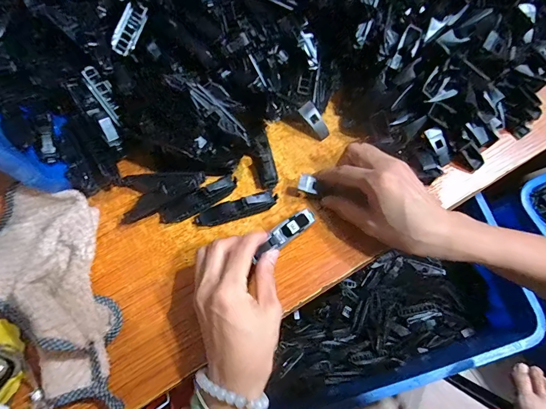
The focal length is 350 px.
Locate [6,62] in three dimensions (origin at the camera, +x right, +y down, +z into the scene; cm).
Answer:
(-27.0, -14.4, 34.6)

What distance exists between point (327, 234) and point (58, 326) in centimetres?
24.3

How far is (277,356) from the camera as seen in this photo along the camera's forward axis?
0.639m

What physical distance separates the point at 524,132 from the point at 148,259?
1.349ft

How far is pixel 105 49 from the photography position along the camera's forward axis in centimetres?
32.7

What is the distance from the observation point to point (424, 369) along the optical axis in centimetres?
66.1

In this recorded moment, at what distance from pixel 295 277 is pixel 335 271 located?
3.8 cm

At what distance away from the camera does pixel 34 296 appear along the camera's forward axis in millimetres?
278

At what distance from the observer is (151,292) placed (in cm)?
32.1

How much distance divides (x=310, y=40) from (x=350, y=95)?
0.071 metres

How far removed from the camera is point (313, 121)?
0.367 meters

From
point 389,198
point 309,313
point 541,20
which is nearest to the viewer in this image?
point 389,198

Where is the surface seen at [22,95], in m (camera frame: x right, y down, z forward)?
(-0.252, -0.109, 0.343)

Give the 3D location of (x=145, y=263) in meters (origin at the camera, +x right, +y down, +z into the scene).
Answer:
(-0.122, 0.056, 0.329)

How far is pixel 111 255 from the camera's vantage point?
330 millimetres

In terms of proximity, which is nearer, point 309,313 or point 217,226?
point 217,226

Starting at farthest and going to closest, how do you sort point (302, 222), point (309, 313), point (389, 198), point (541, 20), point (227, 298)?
point (309, 313)
point (541, 20)
point (302, 222)
point (389, 198)
point (227, 298)

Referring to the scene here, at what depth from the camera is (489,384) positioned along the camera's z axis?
82.2 cm

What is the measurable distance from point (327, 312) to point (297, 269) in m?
0.407

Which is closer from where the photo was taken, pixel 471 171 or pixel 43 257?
pixel 43 257

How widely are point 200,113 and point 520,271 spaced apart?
299 millimetres

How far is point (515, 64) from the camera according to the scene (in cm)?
37.3
